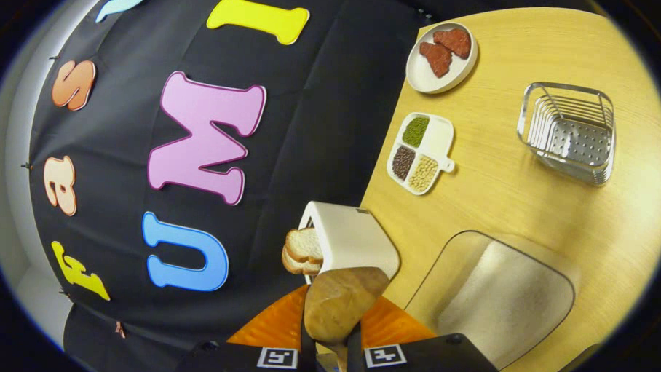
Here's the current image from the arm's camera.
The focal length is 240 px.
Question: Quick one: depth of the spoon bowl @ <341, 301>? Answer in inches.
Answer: approximately 3.6 in

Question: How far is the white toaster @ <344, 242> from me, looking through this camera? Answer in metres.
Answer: approximately 0.395 m

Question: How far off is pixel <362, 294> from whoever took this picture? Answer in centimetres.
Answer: approximately 9.4 cm

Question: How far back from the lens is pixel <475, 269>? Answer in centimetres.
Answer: approximately 25.7 cm

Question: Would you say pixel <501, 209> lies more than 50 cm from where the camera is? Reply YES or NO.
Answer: NO

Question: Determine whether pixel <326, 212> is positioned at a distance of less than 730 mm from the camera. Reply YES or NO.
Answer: YES

